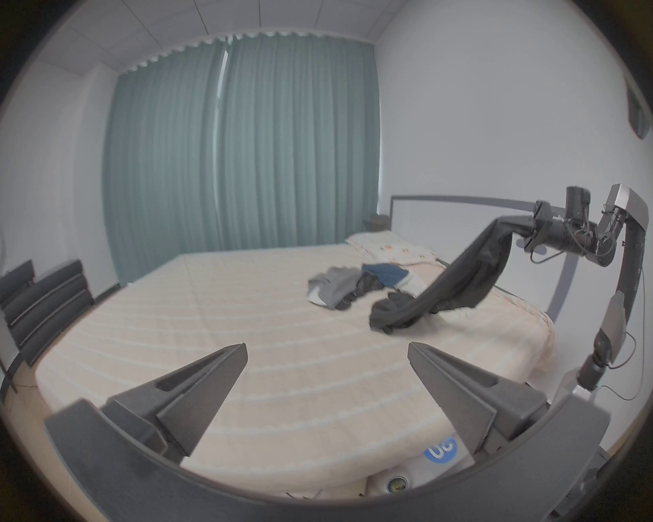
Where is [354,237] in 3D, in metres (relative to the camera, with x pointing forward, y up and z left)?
(1.522, 0.206, -0.254)

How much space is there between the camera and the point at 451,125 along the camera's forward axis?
0.786 metres

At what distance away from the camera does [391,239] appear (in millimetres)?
1342

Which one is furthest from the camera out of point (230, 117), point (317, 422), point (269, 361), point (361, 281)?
point (230, 117)

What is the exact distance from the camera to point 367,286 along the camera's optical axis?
728mm

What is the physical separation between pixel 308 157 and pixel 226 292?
1455mm

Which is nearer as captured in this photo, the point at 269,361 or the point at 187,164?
the point at 269,361

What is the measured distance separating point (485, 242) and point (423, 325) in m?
0.346

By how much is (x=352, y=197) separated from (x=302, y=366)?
1.763m

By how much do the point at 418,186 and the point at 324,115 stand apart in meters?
1.180

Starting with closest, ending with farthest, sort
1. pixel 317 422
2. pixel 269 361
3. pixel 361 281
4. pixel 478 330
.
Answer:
pixel 317 422 < pixel 269 361 < pixel 478 330 < pixel 361 281

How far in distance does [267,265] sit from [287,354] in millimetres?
718

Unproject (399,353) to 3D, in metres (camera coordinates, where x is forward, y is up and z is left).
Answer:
(0.412, -0.246, -0.195)

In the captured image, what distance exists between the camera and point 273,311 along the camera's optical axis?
603 mm

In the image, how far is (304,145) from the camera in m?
1.526

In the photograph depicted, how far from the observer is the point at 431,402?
267 mm

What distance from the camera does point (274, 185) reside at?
1582 mm

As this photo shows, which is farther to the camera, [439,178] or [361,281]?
[439,178]

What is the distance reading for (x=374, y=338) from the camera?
47.5 centimetres

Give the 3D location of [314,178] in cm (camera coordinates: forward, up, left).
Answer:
(163.2, 80.9, 11.2)

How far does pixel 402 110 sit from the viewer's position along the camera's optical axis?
120.4 centimetres

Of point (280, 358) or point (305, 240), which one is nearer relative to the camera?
point (280, 358)

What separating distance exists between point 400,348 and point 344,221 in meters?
1.609
